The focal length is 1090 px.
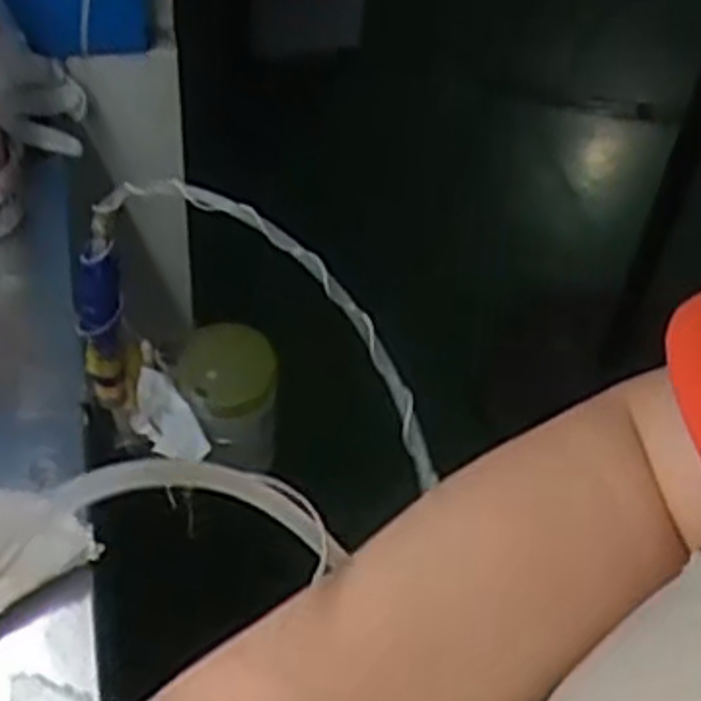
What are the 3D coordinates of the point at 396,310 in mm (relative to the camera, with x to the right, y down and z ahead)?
(73, -63, 1722)

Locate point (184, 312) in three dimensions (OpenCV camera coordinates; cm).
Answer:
(-19.5, -4.4, 127.6)

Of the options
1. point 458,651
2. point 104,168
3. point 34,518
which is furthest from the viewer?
point 104,168

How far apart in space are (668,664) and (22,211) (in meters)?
0.76

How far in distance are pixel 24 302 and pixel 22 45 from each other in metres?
0.23

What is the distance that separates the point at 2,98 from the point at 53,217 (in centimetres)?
12.0

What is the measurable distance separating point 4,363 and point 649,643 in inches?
25.55

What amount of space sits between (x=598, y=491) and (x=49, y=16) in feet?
2.65

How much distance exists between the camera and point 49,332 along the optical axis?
82.1 centimetres

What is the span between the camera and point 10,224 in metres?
0.86

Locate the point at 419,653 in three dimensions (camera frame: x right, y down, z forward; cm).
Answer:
(1.8, 8.0, 28.6)

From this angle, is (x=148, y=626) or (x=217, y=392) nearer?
(x=148, y=626)

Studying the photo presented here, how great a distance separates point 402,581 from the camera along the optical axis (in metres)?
0.30

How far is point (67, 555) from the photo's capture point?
65.9 cm

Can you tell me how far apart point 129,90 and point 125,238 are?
0.21 m

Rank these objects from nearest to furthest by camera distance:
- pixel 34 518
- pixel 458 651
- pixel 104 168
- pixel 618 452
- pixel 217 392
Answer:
pixel 458 651 < pixel 618 452 < pixel 34 518 < pixel 217 392 < pixel 104 168

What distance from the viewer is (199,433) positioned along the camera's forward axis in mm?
840

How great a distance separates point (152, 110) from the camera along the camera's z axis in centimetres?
109.1

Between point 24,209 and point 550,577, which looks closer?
point 550,577

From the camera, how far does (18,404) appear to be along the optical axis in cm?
77.8

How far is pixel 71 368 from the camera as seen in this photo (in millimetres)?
784

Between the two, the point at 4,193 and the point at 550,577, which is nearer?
the point at 550,577

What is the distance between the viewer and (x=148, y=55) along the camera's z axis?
3.433 ft
